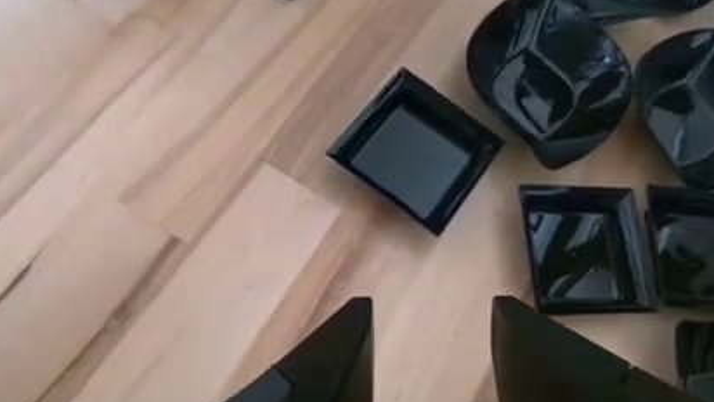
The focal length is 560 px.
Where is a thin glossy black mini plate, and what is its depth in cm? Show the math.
Position in the image: (418, 148)
Opposite edges: (364, 110), (472, 189)
Size in the image = sqrt((472 - 364)^2 + (189 - 110)^2) = 134 px
True size ≈ 6.3 cm
Depth = focal length * true size / size in the image = 560 * 6.3 / 134 = 26.3 cm
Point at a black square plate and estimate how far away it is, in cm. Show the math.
Position in the image: (699, 220)
Opposite edges: (707, 193), (707, 305)
Size in the image = 305 - 193 = 112 px
True size ≈ 5.9 cm
Depth = focal length * true size / size in the image = 560 * 5.9 / 112 = 29.5 cm
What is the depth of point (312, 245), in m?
0.249
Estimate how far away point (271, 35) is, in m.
0.280
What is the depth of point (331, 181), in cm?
26.1
